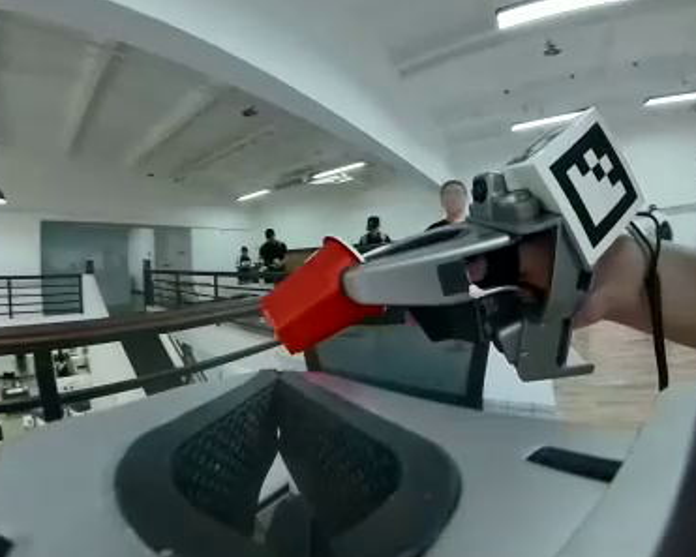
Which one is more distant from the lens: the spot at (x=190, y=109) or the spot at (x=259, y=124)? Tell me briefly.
The more distant is the spot at (x=259, y=124).

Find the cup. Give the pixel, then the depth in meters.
(x=312, y=299), 0.20 metres

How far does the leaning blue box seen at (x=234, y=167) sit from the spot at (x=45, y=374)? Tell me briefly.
I can't tell, because I don't see any leaning blue box.

